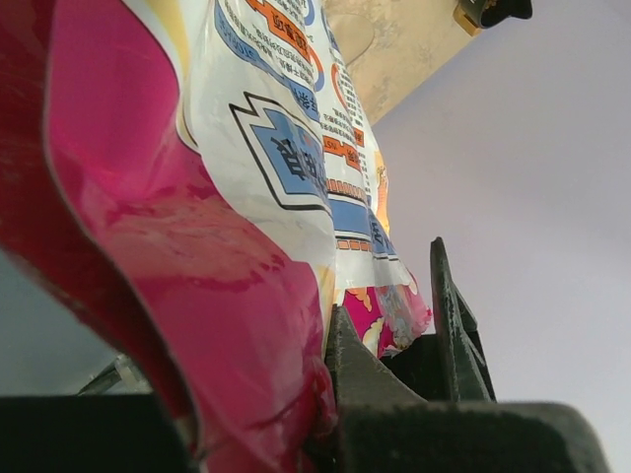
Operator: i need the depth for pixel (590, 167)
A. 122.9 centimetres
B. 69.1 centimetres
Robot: B
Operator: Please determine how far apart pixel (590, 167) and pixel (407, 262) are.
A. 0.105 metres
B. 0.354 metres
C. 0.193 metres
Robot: B
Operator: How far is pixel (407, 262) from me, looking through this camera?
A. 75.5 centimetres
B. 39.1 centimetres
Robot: A
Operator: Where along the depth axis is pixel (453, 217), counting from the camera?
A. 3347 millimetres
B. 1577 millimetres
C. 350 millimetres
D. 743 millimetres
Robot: D
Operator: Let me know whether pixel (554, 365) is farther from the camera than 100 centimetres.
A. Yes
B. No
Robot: B
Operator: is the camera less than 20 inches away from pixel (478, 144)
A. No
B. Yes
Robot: A
